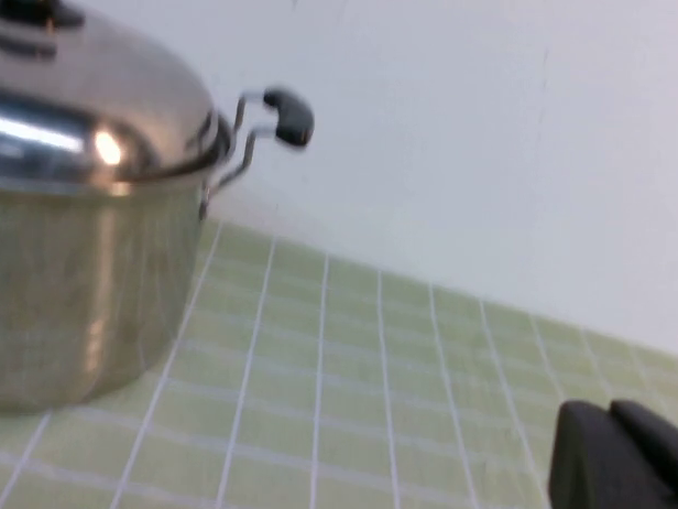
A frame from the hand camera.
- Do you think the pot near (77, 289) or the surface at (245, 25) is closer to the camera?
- the pot near (77, 289)
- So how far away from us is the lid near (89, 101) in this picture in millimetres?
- approximately 318 millimetres
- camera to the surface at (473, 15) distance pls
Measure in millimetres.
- approximately 536 millimetres
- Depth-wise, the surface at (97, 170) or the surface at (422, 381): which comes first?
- the surface at (97, 170)
